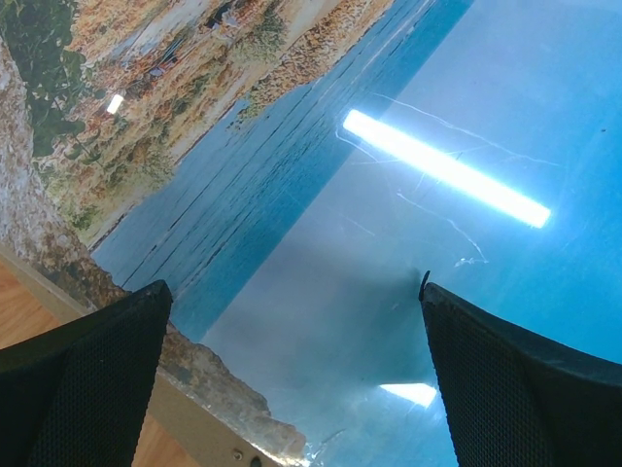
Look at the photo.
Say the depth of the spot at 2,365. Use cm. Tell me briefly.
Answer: About 7.1 centimeters from the camera.
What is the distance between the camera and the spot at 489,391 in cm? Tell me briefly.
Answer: Close to 9.8 centimeters.
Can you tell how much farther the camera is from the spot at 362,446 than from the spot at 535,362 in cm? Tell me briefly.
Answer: About 8.0 centimeters further away.
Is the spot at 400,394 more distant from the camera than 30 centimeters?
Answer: nope
